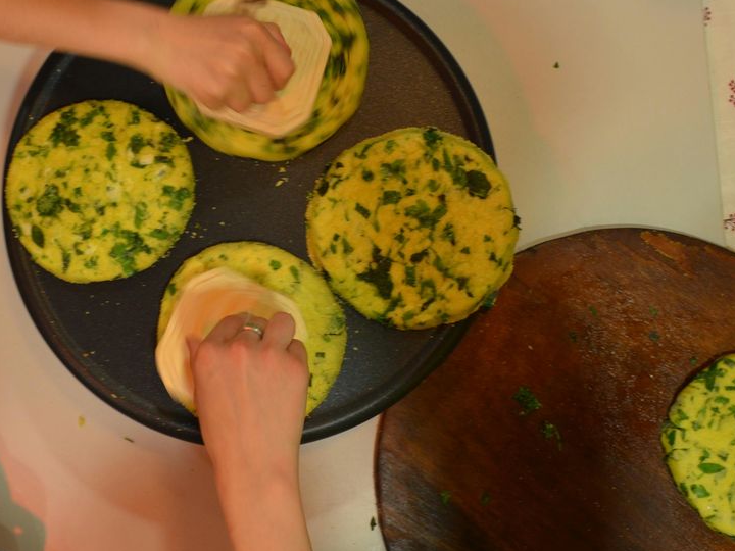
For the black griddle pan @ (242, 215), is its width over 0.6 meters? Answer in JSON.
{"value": false}
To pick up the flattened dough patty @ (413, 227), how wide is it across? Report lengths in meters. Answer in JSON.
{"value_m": 0.129}
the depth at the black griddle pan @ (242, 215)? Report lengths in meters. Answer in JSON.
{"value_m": 0.587}
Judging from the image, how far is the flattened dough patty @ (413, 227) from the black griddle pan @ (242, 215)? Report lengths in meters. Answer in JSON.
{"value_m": 0.117}
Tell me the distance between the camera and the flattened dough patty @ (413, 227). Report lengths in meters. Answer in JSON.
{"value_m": 0.548}
